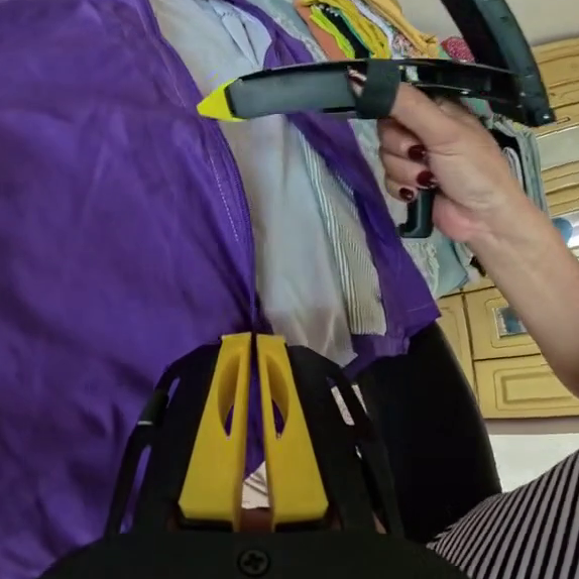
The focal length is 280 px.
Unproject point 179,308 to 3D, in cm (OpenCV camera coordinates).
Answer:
(-7.6, 1.1, 18.6)

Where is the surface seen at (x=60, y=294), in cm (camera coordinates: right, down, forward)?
(-13.6, -0.4, 13.5)

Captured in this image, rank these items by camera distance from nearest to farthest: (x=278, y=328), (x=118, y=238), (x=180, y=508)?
(x=180, y=508), (x=118, y=238), (x=278, y=328)

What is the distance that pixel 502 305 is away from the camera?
1.473 meters

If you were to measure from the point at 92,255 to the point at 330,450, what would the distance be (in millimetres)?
177

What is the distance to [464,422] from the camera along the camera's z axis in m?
0.403

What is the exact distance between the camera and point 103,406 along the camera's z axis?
13.0cm

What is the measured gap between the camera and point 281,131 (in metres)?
0.360

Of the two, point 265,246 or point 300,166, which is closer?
point 265,246

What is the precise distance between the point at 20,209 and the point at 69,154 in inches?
2.30

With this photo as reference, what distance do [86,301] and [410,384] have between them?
1.536 ft

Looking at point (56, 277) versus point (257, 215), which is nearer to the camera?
point (56, 277)

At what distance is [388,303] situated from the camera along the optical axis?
0.396 meters

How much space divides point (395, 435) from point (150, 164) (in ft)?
1.620

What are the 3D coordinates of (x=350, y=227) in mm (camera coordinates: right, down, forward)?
(84, -87, 391)

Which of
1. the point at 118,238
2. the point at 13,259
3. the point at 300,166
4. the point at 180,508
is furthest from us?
the point at 300,166

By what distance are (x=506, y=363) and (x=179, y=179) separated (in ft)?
6.498

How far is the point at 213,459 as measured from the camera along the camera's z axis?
0.064 m

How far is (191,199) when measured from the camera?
0.736 feet

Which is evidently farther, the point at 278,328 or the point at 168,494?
the point at 278,328

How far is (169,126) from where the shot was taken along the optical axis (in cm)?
22.9

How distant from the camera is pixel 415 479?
1.199ft

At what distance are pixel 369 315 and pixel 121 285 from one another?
0.925ft
